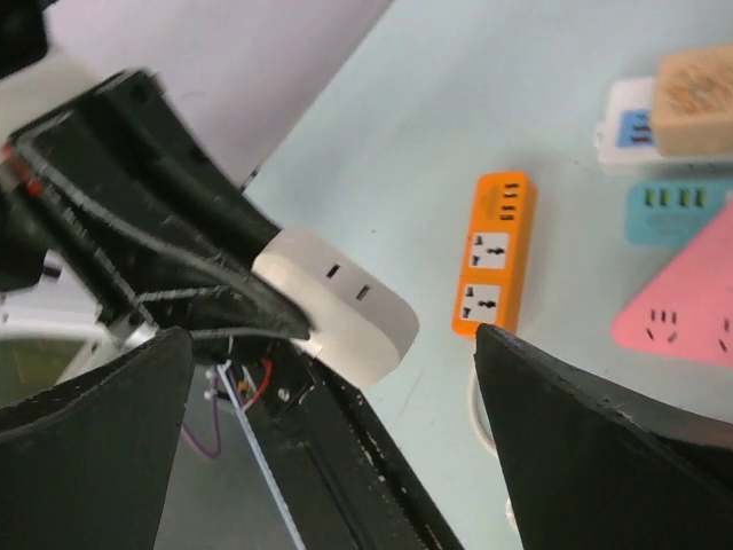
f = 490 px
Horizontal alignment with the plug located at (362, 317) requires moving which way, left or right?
right
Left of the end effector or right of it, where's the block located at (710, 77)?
right
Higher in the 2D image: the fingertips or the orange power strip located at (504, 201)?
the orange power strip located at (504, 201)
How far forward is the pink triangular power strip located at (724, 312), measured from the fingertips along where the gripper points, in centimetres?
roughly 10.5 cm
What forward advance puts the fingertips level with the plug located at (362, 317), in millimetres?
roughly 22 mm
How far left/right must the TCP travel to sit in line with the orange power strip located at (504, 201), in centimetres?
right: 15.7 cm
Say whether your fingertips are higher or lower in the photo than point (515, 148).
lower
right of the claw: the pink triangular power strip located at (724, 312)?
yes
